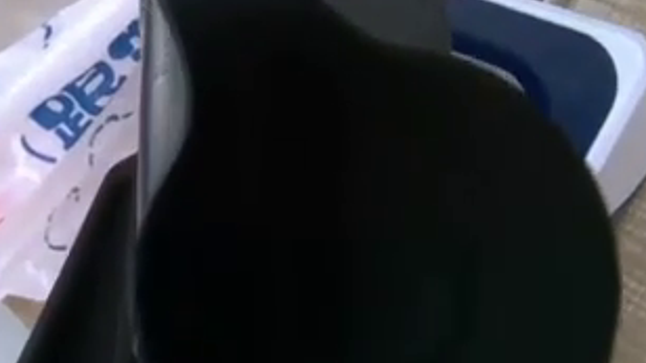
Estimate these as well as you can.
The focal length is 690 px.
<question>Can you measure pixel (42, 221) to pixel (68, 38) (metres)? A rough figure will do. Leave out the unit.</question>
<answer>0.07</answer>
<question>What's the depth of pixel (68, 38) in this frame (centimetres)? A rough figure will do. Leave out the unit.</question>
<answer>20</answer>
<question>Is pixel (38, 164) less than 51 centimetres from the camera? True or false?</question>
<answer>true</answer>
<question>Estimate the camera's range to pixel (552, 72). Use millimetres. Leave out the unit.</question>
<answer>134</answer>
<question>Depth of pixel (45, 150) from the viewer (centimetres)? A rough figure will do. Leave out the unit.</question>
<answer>20</answer>
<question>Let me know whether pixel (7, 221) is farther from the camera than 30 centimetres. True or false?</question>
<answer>false</answer>
